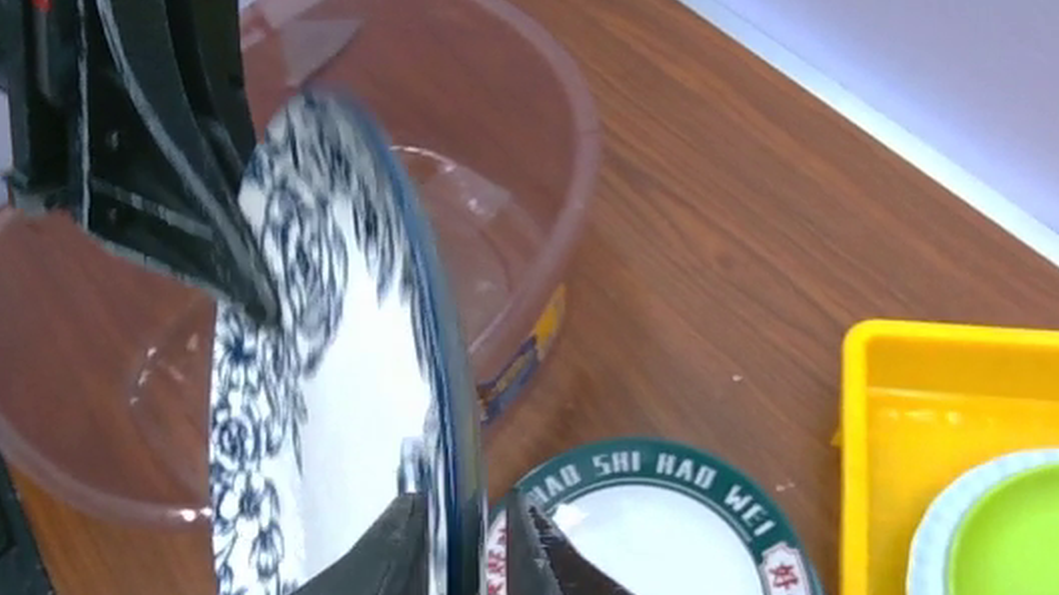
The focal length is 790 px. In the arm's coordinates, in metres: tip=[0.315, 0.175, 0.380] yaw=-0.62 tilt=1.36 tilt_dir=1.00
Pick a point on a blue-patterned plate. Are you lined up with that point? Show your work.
Blue-patterned plate: at (343, 409)
Spot straight below the gripper: (465, 507)
Offset right in the picture ≈ -0.047 m
Offset up in the picture ≈ 0.052 m
Picture right, in the arm's axes = (cos(yaw), sin(yaw)) = (cos(-0.62), sin(-0.62)) = (0.814, -0.581)
Picture up, in the arm's axes = (-sin(yaw), cos(yaw)) = (0.581, 0.814)
Move = offset right × picture right + offset up × picture up = -0.047 × (0.814, -0.581) + 0.052 × (0.581, 0.814) = (-0.008, 0.070) m
New position = tip + move = (0.315, 0.175) + (-0.008, 0.070) = (0.307, 0.245) m
Distance to move = √((-0.008)² + 0.070²) = 0.070 m
Lined up (within 0.02 m)? 0.070 ≥ 0.02, so no
